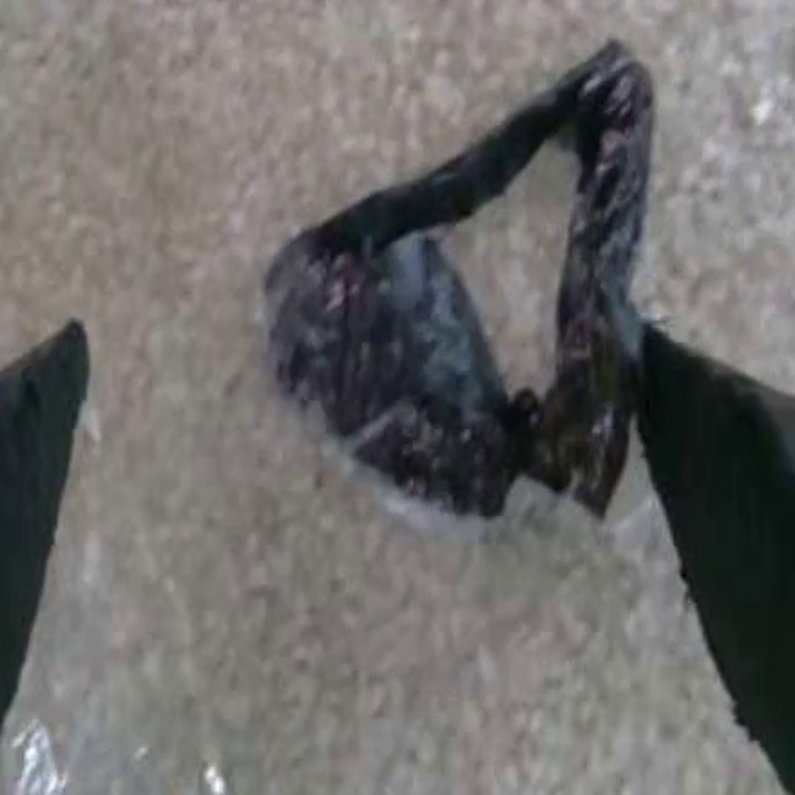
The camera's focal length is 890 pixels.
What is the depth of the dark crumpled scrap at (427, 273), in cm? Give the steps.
Physical size ≈ 5.4 cm
Endpoints: (270, 265), (633, 285)
Apparent size = √((633 − 270)² + (285 − 265)²) = 364 px
Distance from the camera = focal length × physical size / apparent size = 890 × 5.4 / 364 = 13.2 cm
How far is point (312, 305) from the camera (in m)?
0.133
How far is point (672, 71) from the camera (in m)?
0.134
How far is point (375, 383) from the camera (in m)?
0.131
